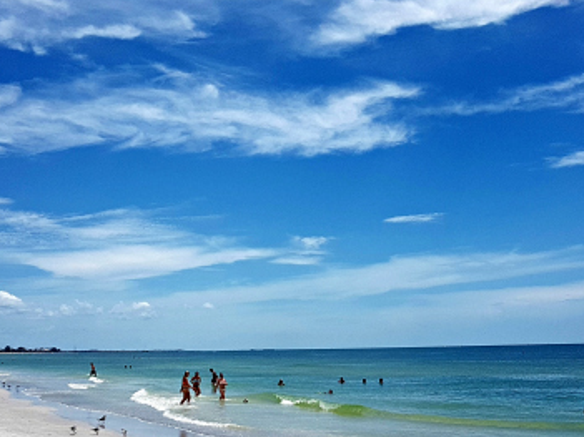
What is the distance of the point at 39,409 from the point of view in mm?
31594

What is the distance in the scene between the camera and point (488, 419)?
3059 cm

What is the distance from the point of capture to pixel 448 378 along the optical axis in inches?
2909

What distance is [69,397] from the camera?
4221 centimetres

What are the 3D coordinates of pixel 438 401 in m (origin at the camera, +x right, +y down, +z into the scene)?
(9.82, 12.36, 42.55)

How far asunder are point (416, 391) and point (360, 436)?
101 feet

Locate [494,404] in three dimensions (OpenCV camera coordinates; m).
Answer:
(12.78, 11.81, 39.95)

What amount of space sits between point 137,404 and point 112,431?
14581 mm

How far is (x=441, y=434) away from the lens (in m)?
24.2

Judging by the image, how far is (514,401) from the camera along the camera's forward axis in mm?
42867

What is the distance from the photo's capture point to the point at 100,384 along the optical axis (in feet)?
193

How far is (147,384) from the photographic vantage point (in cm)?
6037

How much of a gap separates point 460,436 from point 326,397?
22077mm

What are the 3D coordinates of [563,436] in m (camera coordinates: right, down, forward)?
(10.50, 8.48, 24.48)

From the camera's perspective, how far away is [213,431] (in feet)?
82.1

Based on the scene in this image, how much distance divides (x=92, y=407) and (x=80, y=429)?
13.2 meters

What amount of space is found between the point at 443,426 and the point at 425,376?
5269 cm
